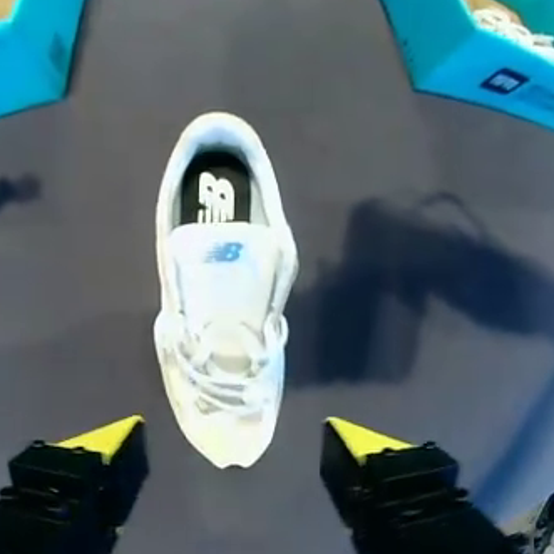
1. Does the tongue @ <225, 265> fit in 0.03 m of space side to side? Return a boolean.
False
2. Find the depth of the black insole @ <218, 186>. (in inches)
9.9 in.
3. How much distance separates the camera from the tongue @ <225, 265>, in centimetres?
22.3 cm.
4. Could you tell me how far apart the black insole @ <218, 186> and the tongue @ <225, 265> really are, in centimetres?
6.8 cm.
